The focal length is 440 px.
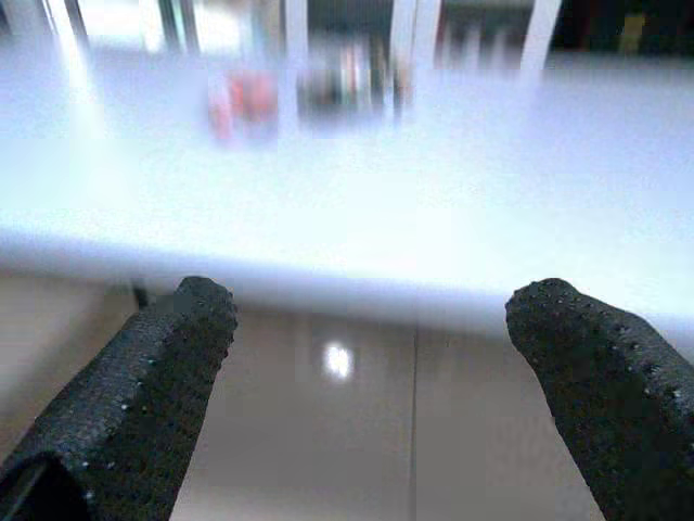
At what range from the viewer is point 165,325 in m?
0.07

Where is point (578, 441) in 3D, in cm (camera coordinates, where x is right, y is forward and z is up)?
(4.2, 7.9, -3.4)

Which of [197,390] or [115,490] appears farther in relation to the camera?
[197,390]

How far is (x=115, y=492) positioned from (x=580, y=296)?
85 mm

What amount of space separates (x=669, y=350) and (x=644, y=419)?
0.01 m

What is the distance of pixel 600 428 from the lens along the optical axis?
0.241 feet

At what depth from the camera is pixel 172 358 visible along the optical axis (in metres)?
0.07

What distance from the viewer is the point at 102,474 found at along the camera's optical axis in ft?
0.18

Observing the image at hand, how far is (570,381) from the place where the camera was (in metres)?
0.08

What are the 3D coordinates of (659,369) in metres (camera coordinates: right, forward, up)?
(0.046, 0.064, -0.017)

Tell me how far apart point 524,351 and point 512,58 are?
111.5cm

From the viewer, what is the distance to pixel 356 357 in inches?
36.81

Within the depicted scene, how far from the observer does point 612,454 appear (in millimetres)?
70

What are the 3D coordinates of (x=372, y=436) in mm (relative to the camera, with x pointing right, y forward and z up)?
(50, 823, -344)

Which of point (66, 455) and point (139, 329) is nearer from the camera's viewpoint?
point (66, 455)

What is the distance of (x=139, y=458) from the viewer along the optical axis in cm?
6.1

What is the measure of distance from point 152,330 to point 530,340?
7.7cm

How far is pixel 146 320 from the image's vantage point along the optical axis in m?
0.08

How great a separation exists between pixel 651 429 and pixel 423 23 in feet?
3.68
